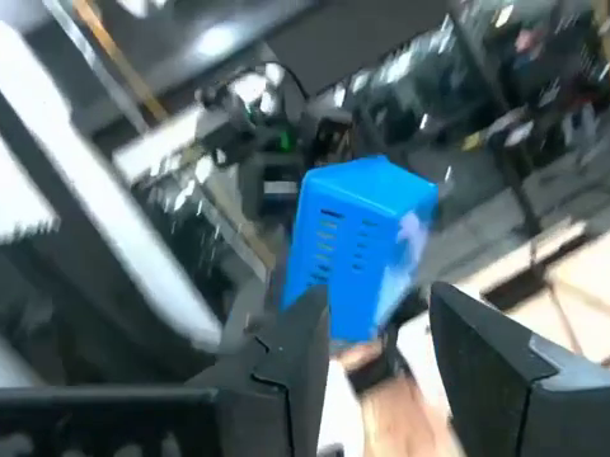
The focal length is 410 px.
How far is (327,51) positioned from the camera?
3416mm

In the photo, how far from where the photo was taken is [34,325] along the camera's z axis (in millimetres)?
2654

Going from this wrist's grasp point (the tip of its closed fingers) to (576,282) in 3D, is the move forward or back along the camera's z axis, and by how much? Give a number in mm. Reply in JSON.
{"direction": "forward", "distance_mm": 299}

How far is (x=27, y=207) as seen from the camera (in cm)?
325.7

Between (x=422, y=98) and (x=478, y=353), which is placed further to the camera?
(x=422, y=98)

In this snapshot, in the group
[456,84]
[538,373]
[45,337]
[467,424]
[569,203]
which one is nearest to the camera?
[538,373]

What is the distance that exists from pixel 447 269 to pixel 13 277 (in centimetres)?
290.9

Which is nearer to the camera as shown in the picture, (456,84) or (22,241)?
(22,241)

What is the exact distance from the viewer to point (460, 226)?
3713mm

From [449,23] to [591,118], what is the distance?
4.263ft

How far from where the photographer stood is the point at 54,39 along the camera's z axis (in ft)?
12.266

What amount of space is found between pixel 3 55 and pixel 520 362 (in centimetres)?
466.6

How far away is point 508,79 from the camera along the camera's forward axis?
230.1 cm

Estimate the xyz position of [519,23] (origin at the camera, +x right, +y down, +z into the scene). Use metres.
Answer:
(1.446, -1.388, 2.643)

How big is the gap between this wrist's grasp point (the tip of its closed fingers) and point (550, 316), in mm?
638

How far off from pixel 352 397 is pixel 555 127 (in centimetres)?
238.8

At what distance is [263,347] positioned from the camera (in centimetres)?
7.0

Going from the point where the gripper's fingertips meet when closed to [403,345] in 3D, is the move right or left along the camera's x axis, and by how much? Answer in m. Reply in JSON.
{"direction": "right", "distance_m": 0.137}

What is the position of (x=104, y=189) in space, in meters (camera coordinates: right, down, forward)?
(-1.751, -0.341, 3.804)

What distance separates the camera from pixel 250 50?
3.520 metres

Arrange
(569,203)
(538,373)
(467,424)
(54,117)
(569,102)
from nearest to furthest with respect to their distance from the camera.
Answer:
(538,373) → (467,424) → (569,102) → (569,203) → (54,117)

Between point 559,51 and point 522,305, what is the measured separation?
2.184 meters

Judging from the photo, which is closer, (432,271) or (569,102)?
(569,102)

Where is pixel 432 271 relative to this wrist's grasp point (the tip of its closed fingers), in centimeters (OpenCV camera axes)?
(100.8, 32.3, 311.5)

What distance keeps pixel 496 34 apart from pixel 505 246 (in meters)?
1.503

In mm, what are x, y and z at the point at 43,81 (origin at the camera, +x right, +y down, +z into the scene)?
(-2255, -1275, 3789)

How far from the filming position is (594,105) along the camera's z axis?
7.490ft
